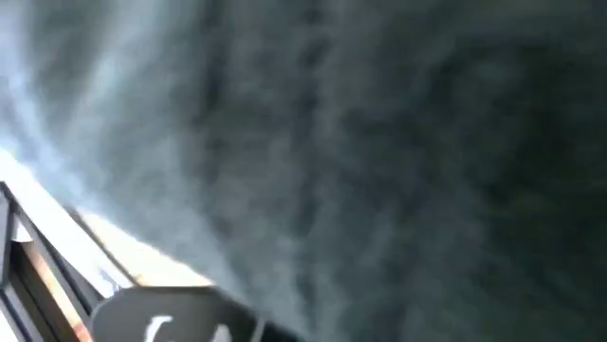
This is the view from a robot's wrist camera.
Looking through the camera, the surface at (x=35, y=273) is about 21.8 cm away.
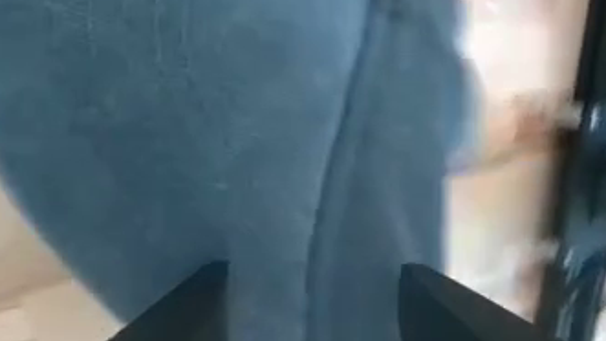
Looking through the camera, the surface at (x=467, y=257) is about 41.5 cm away.
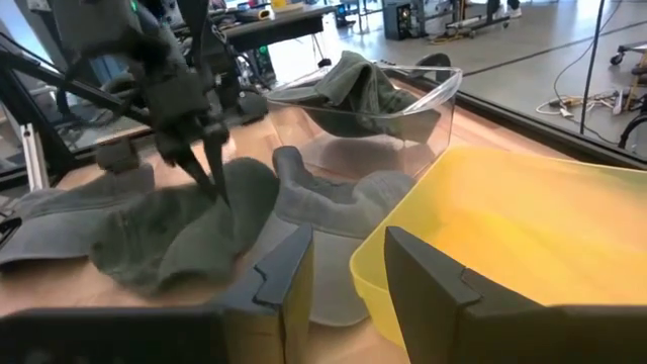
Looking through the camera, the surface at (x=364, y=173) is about 42.2 cm away.
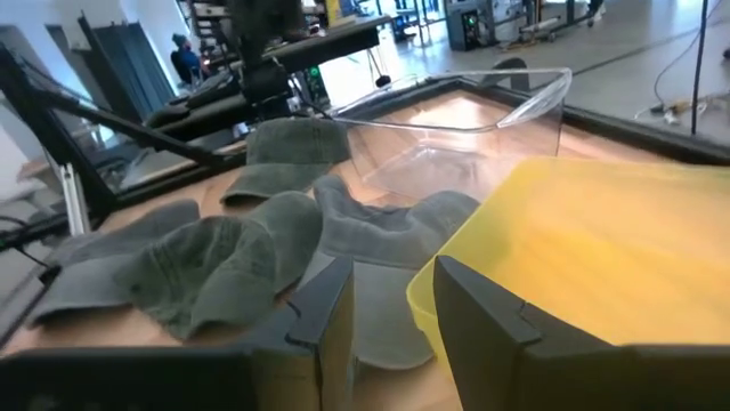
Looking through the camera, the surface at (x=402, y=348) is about 24.7 cm away.
